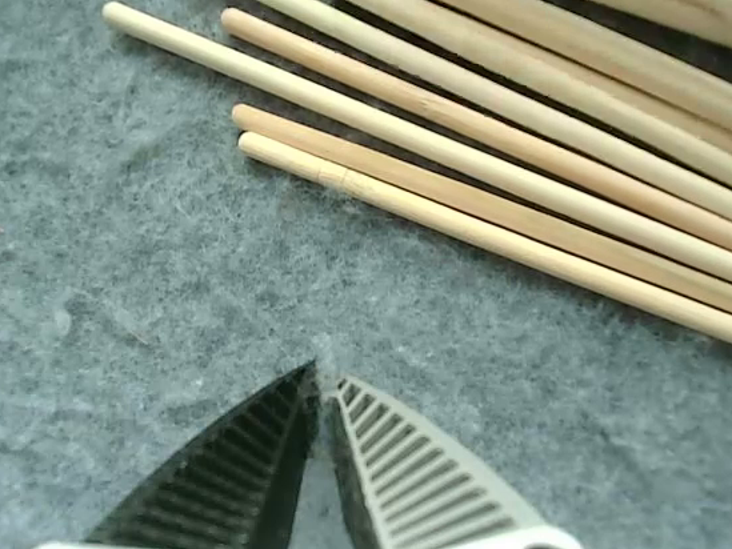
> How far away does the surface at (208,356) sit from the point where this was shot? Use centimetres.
13.9 cm
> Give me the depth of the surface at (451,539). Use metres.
0.073 m
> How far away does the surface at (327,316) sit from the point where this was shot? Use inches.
5.4 in
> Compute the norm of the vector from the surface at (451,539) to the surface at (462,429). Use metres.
0.060 m
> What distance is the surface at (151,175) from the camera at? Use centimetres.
14.4 cm
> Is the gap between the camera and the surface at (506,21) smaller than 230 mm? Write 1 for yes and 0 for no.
1
